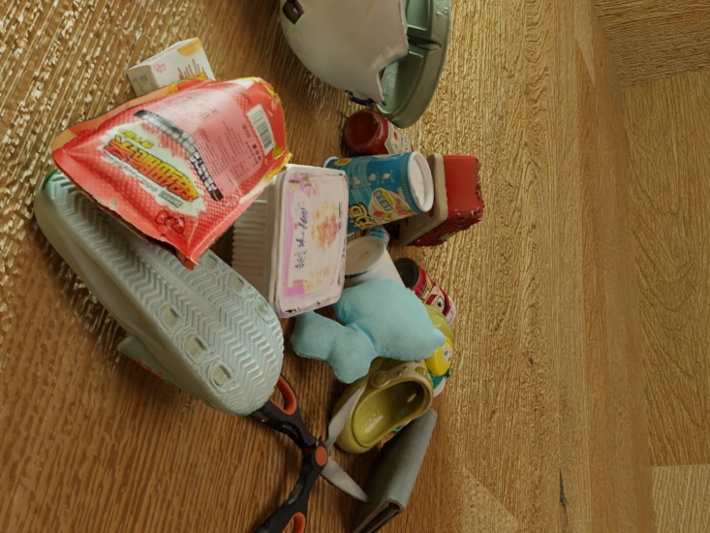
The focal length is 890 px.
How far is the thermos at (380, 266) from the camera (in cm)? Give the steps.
Edge pixels: (347, 243), (450, 372)
True size across the view ≈ 19.5 cm
Size in the image = √((450 − 347)² + (372 − 243)²) = 165 px
Depth = focal length × true size / size in the image = 890 × 19.5 / 165 = 105.2 cm
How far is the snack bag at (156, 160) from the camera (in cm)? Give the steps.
Edge pixels: (261, 78), (126, 226)
True size across the view ≈ 15.3 cm
Size in the image = √((261 − 126)² + (226 − 78)²) = 200 px
Depth = focal length × true size / size in the image = 890 × 15.3 / 200 = 68.1 cm
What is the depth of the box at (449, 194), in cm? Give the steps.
Edge pixels: (391, 223), (475, 223)
True size across the view ≈ 10.7 cm
Size in the image = 475 − 391 = 84 px
Depth = focal length × true size / size in the image = 890 × 10.7 / 84 = 113.4 cm
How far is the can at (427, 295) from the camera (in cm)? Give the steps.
Edge pixels: (395, 260), (456, 314)
True size across the view ≈ 10.7 cm
Size in the image = √((456 − 395)² + (314 − 260)²) = 81 px
Depth = focal length × true size / size in the image = 890 × 10.7 / 81 = 117.6 cm
